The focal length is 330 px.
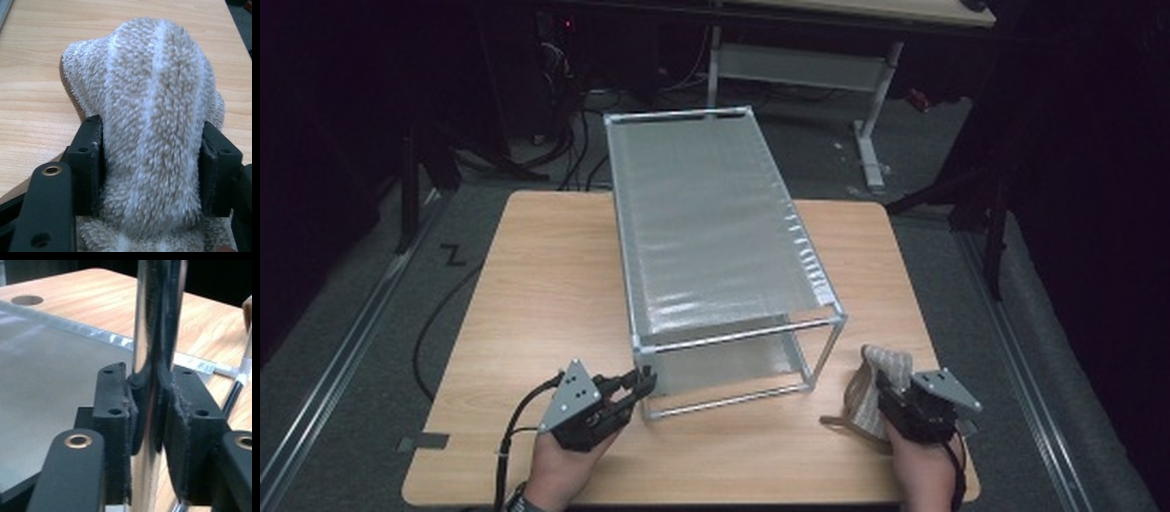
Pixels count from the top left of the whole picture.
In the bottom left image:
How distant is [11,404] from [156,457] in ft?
0.692

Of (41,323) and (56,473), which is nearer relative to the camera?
(56,473)

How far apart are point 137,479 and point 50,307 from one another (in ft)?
1.400

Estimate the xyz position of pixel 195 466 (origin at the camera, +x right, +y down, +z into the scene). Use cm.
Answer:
(1.7, 2.0, 8.1)

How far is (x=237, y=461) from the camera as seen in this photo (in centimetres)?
6.6

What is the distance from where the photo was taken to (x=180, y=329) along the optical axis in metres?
0.452

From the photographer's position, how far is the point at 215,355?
0.397 m

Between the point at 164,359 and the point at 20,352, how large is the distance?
30.3 centimetres

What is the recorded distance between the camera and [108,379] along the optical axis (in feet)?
0.332

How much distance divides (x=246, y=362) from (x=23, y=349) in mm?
246

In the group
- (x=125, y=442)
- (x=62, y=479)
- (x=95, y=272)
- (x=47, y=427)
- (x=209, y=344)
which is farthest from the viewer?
(x=95, y=272)

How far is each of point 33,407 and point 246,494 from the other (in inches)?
9.48

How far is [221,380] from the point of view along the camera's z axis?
347mm

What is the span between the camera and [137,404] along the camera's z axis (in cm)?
9.1

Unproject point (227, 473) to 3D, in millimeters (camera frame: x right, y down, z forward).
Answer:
(21, 18, 70)

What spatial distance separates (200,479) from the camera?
3.25 inches

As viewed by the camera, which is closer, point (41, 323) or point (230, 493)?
point (230, 493)

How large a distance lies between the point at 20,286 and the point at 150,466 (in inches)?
21.24

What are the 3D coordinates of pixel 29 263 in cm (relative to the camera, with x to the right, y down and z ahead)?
(-65.0, -82.2, 212.0)

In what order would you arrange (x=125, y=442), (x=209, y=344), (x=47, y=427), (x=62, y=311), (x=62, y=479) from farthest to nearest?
(x=62, y=311) → (x=209, y=344) → (x=47, y=427) → (x=125, y=442) → (x=62, y=479)

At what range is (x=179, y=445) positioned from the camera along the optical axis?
3.28 inches

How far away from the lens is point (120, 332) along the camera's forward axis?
0.426m
